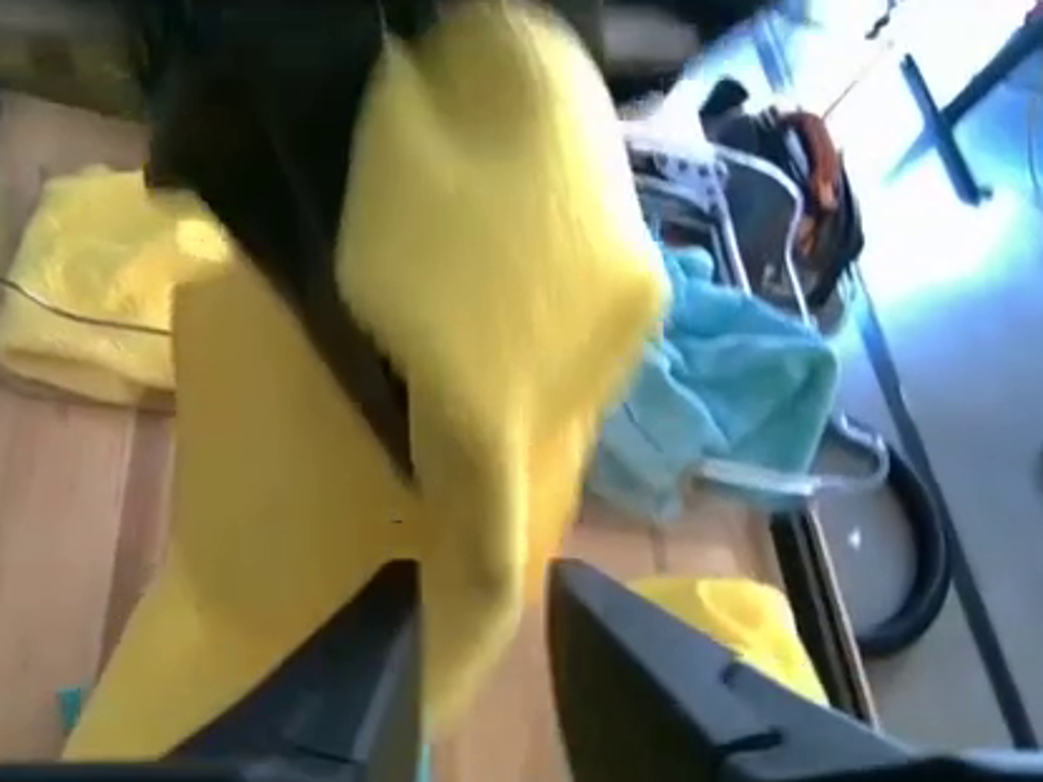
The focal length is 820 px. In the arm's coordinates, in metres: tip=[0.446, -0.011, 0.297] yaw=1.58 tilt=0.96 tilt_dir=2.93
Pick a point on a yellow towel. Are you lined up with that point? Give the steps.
Yellow towel: at (498, 272)
Spot straight below the gripper: (495, 592)
Error right in the picture ~ -0.008 m
Error up in the picture ~ 0.034 m
Picture right, in the arm's axes = (cos(yaw), sin(yaw)) = (cos(1.58), sin(1.58)) = (-0.009, 1.000)
Picture up, in the arm's axes = (-sin(yaw), cos(yaw)) = (-1.000, -0.009)
Move = error right * picture right + error up * picture up = -0.008 * (-0.009, 1.000) + 0.034 * (-1.000, -0.009) = (-0.034, -0.008) m
Goal = tip + move = (0.446, -0.011) + (-0.034, -0.008) = (0.412, -0.019) m
Length of the move = sqrt((-0.034)**2 + (-0.008)**2) = 0.035 m
Lined up (within 0.02 m)? 0.035 >= 0.02, so no
